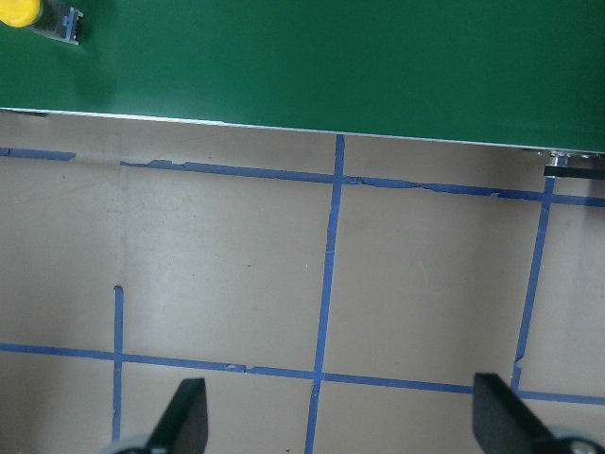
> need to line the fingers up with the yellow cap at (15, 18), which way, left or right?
Left!
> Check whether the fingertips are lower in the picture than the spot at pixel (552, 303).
Yes.
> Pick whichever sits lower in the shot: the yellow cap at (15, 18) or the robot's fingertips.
The robot's fingertips are lower in the shot.
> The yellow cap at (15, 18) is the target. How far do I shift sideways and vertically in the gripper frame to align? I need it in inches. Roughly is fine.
Move the gripper 10 in left and 8 in up.
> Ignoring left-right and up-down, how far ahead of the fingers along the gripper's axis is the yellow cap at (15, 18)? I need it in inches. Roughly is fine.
8 in in the pointing direction.
